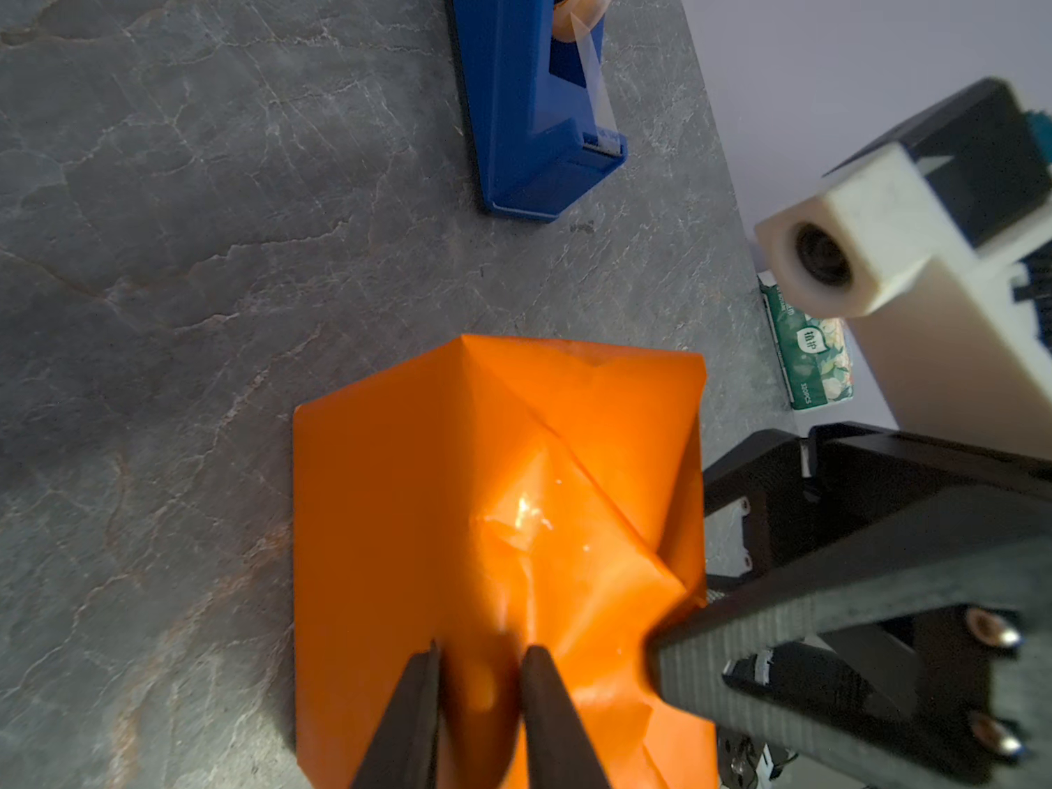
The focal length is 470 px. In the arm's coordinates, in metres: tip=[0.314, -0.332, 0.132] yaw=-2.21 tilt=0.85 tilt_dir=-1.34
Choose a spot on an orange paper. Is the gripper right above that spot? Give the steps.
Orange paper: pixel (498, 472)
Going straight down, the gripper lands at: (463, 685)
Offset right in the picture ≈ 0.000 m
Offset up in the picture ≈ 0.039 m
Picture right, in the arm's axes = (cos(yaw), sin(yaw)) = (cos(-2.21), sin(-2.21)) = (-0.597, -0.803)
Picture up, in the arm's axes = (-sin(yaw), cos(yaw)) = (0.803, -0.597)
Move = offset right × picture right + offset up × picture up = 0.000 × (-0.597, -0.803) + 0.039 × (0.803, -0.597) = (0.031, -0.023) m
New position = tip + move = (0.314, -0.332) + (0.031, -0.023) = (0.345, -0.355) m
Distance to move = √(0.031² + (-0.023)²) = 0.039 m
Lined up (within 0.02 m)? 0.039 ≥ 0.02, so no
